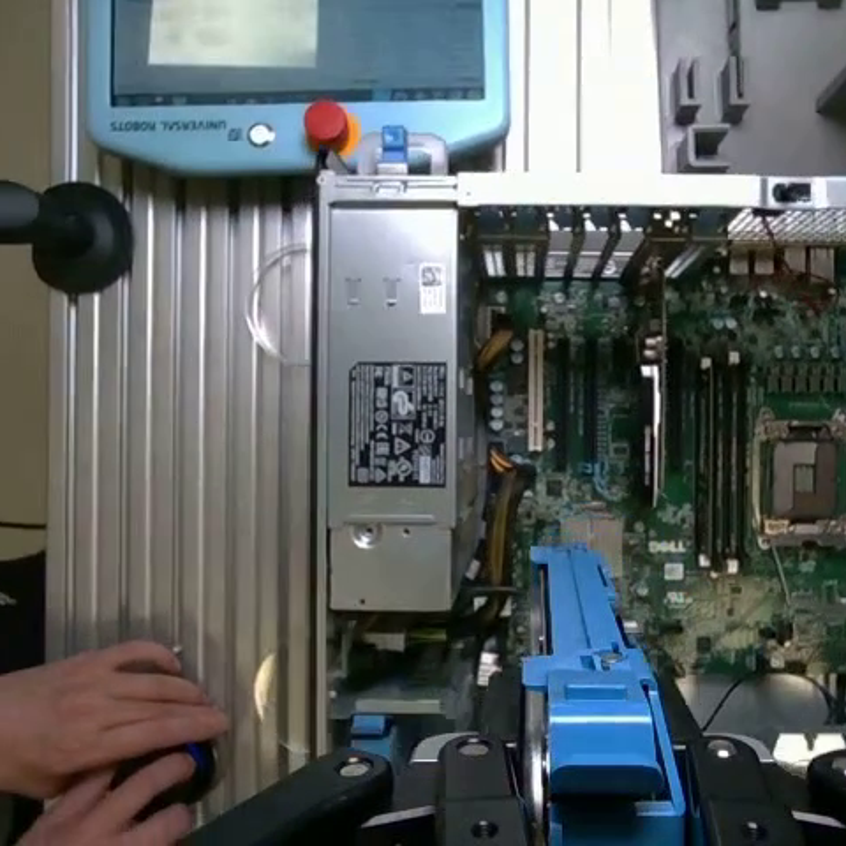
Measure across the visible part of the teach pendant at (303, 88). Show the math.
True size ≈ 29.8 cm
Opposite edges: (87, 88), (506, 88)
Apparent size = 506 - 87 = 419 px
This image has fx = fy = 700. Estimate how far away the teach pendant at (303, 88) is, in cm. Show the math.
Distance = focal length * true size / apparent size = 700 * 29.8 / 419 = 49.8 cm
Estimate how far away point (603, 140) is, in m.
0.53
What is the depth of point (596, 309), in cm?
50.7
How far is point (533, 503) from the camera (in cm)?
50.7
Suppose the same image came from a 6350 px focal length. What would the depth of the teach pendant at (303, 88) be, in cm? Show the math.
Distance = focal length * true size / apparent size = 6350 * 29.8 / 419 = 451.6 cm
